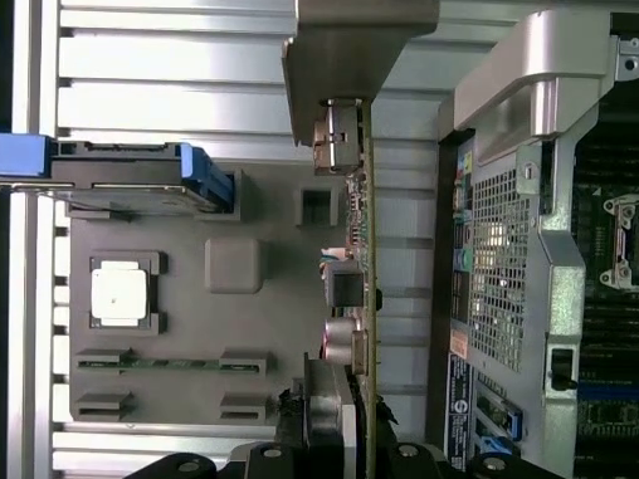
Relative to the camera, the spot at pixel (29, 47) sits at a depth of 0.396 m.
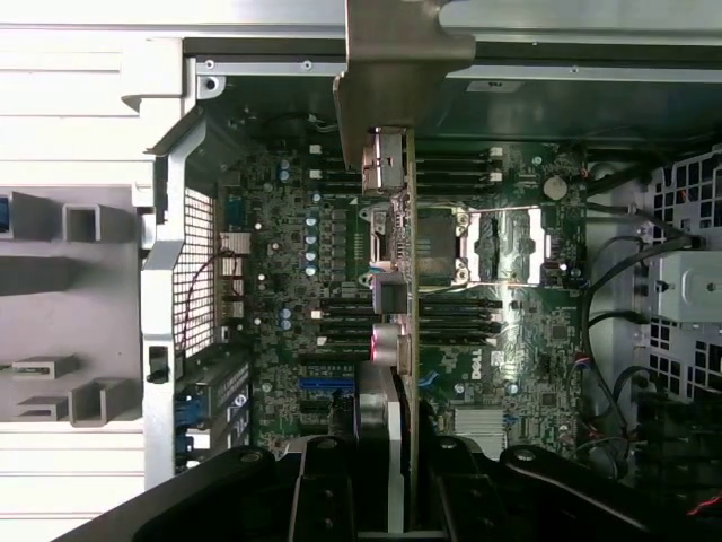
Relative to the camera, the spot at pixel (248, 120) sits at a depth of 0.310 m.
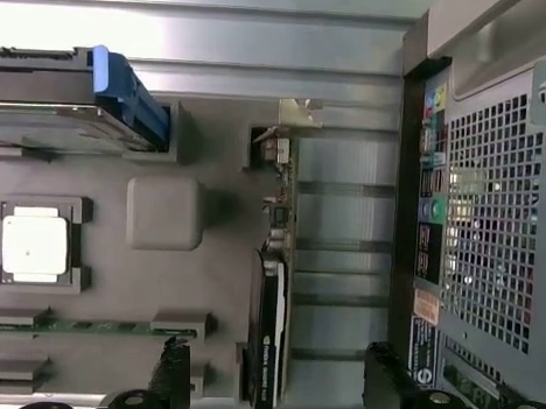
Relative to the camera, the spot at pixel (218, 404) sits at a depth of 0.326 m.
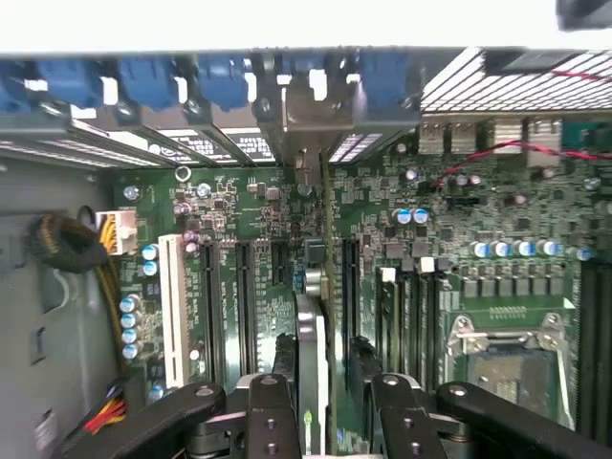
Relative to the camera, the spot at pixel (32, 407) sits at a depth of 0.159 m.
